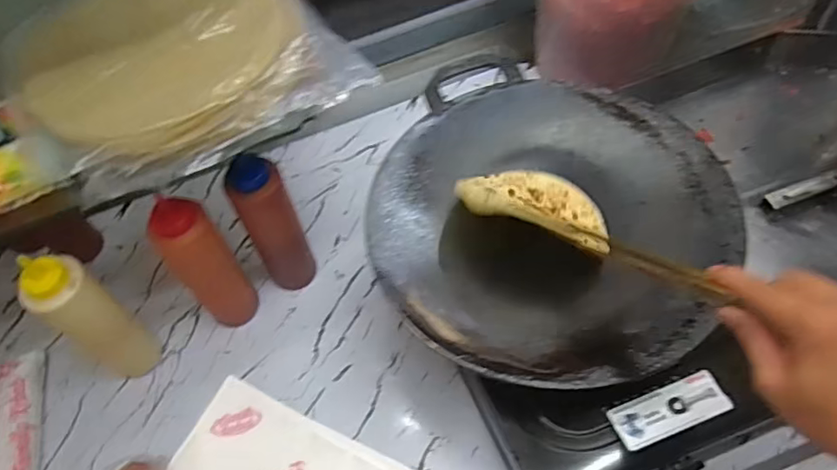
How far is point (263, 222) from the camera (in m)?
0.593
